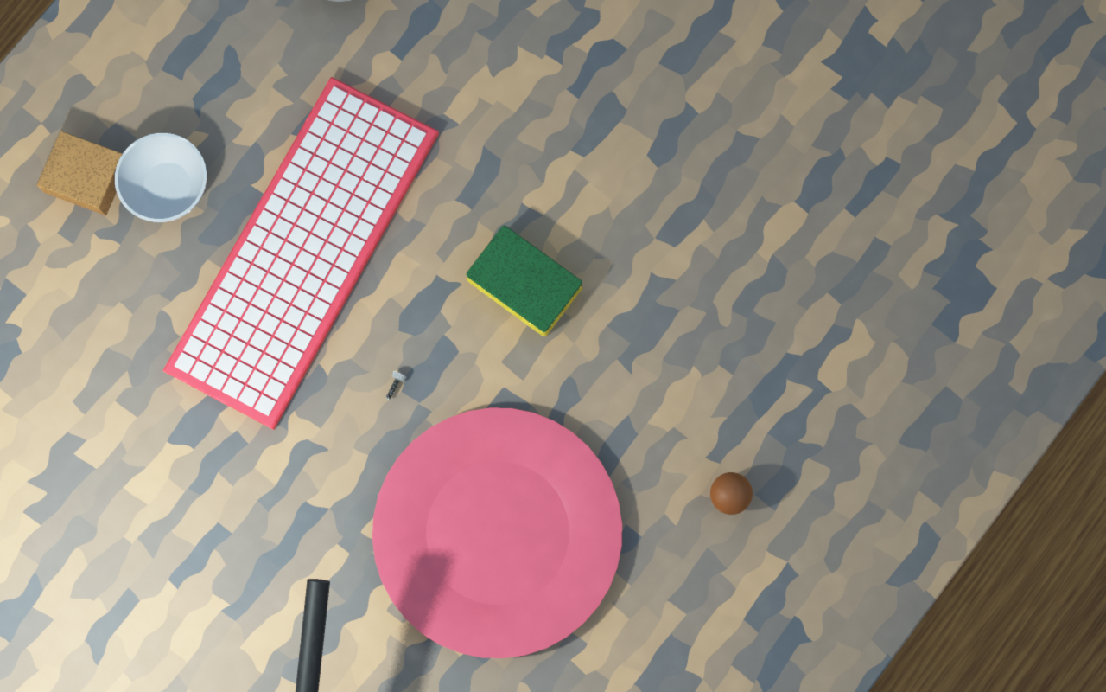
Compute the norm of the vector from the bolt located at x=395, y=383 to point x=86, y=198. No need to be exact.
Measured in 3D, the distance from the bolt located at x=395, y=383 to point x=86, y=198 is 0.4 m.

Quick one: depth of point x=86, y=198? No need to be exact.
The range from the camera to point x=86, y=198 is 1.9 m.

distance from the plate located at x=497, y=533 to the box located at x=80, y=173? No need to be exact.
The actual distance between the plate located at x=497, y=533 and the box located at x=80, y=173 is close to 0.6 m.

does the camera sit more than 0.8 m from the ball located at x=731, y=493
Yes.

